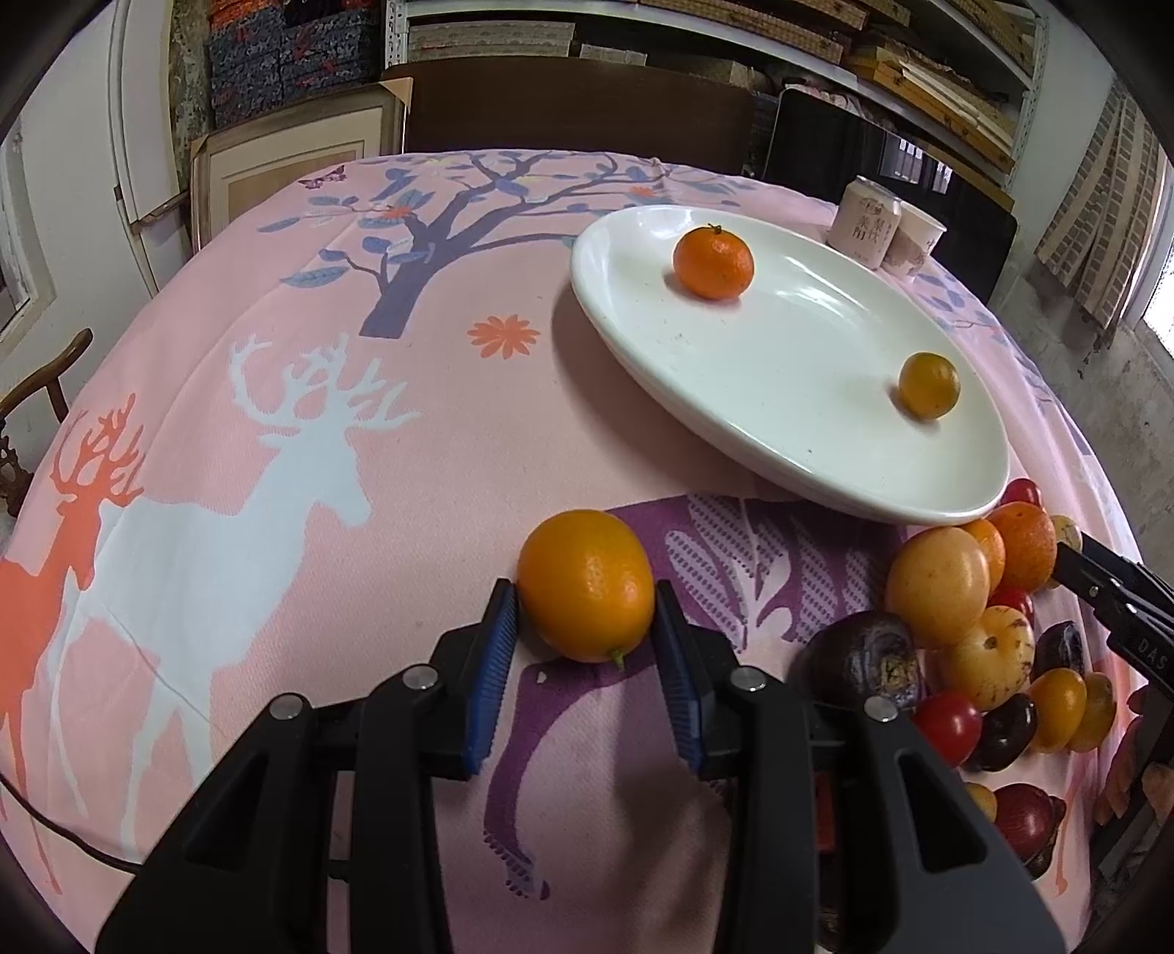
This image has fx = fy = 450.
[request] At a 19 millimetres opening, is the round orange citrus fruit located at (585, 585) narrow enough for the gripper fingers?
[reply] no
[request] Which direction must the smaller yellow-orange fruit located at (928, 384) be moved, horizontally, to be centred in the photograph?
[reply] left
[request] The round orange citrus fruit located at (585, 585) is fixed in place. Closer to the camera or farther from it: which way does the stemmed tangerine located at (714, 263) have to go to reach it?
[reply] closer
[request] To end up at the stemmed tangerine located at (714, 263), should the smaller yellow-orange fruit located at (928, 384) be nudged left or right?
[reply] left
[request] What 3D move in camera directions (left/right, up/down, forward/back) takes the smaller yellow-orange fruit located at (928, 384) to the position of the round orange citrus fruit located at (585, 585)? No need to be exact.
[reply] left: 181 millimetres, then down: 75 millimetres, then back: 77 millimetres
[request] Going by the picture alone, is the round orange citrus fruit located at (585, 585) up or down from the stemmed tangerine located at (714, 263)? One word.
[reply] down
